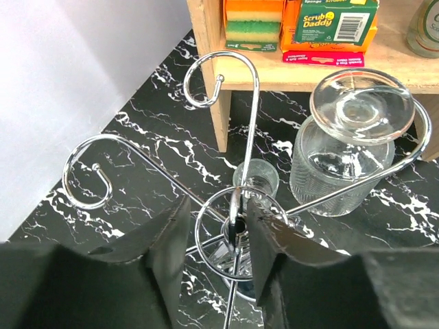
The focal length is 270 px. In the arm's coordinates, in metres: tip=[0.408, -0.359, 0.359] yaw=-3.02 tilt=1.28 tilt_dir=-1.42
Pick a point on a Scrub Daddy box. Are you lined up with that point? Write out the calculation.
Scrub Daddy box: at (329, 24)
Where the gripper would land if it went straight down: (236, 258)
Offset right in the image ≈ 0.106 m
Offset up in the image ≈ 0.200 m
Image right, in the arm's axes = (cos(yaw), sin(yaw)) = (cos(-3.02), sin(-3.02)) = (-0.993, -0.121)
Image up, in the arm's axes = (-sin(yaw), cos(yaw)) = (0.121, -0.993)
Move = offset right · image right + offset up · image up = 0.106 · (-0.993, -0.121) + 0.200 · (0.121, -0.993) = (-0.081, -0.211) m
New position = tip + move = (0.408, -0.359) + (-0.081, -0.211) = (0.327, -0.570) m
Length of the move = √((-0.081)² + (-0.211)²) = 0.226 m
Lined up (within 0.02 m)? 0.226 ≥ 0.02, so no
